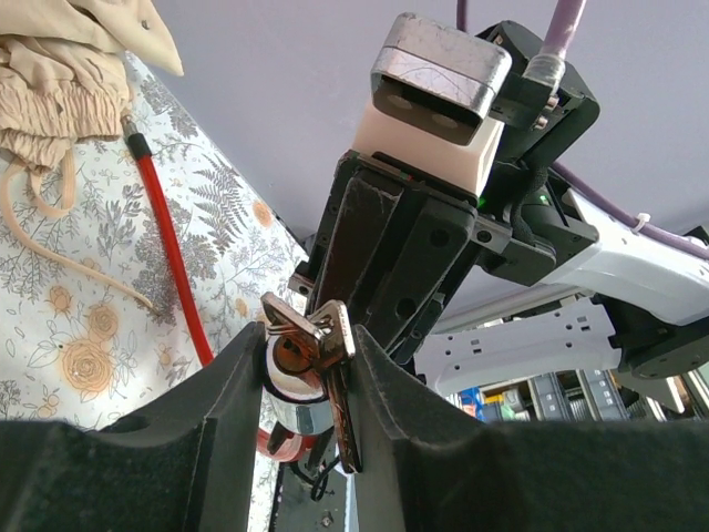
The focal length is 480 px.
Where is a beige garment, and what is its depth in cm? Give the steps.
Pixel: (42, 88)
Edges: (10, 150), (19, 37)
Size in pixels = sqrt((19 - 10)^2 + (150 - 37)^2) = 113 px
Real size: about 9.1 cm
Distance from the camera = focal length * real size / size in pixels = 480 * 9.1 / 113 = 38.7 cm
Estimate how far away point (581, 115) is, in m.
0.240
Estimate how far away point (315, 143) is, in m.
0.701
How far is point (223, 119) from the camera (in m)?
0.676
